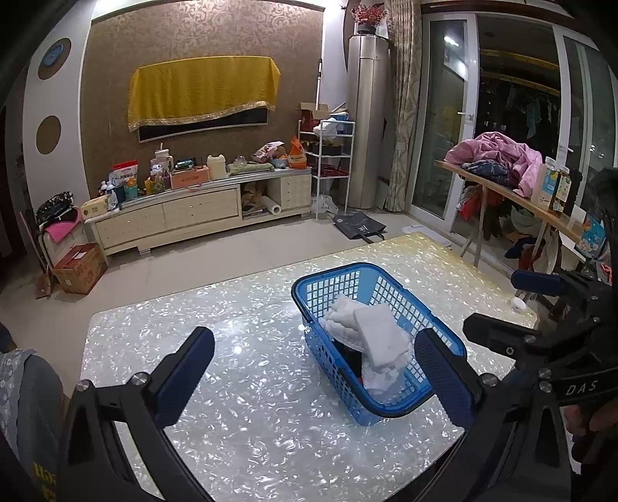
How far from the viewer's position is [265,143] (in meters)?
1.77

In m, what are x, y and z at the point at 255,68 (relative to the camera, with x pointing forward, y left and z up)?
(1.334, 0.436, 1.454)

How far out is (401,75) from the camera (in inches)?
59.62

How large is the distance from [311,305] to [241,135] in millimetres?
1708

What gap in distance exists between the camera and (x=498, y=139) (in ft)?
2.07

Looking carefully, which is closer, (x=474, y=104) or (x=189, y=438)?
(x=189, y=438)

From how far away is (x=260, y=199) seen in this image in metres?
1.90

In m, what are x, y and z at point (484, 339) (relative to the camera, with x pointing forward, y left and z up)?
(0.102, -0.098, -0.046)

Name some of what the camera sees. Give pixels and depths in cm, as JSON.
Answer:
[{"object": "white cloths", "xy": [377, 336], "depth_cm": 31.1}]

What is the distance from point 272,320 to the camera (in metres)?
0.48

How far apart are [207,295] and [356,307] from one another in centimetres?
36.3

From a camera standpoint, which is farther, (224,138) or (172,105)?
(224,138)

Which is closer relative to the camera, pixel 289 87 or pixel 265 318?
pixel 265 318

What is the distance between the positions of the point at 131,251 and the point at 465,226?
281.9 cm

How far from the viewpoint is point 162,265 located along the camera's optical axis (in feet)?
4.30

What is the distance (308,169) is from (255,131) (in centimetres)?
54.3

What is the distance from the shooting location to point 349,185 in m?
1.99

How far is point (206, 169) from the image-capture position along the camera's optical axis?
4.481 feet
